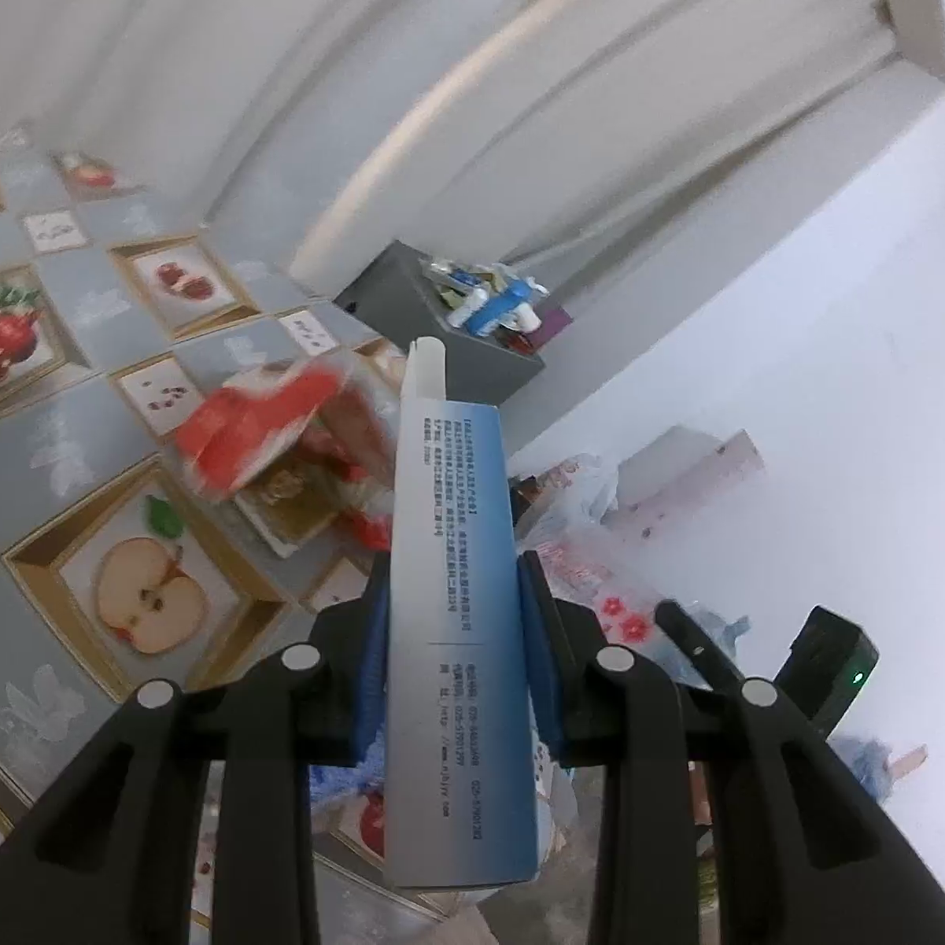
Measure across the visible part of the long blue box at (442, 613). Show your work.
Physical size ≈ 2.8 cm
Opposite edges: (389, 614), (519, 613)
Apparent size = sqrt((519 - 389)^2 + (614 - 613)^2) = 130 px
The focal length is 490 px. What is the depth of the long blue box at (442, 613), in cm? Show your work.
Distance from the camera = focal length * physical size / apparent size = 490 * 2.8 / 130 = 10.6 cm
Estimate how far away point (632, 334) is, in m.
1.405
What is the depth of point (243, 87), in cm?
70.8
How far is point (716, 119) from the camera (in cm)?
108.6
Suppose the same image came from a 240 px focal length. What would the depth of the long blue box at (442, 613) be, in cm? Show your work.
Distance from the camera = focal length * physical size / apparent size = 240 * 2.8 / 130 = 5.2 cm
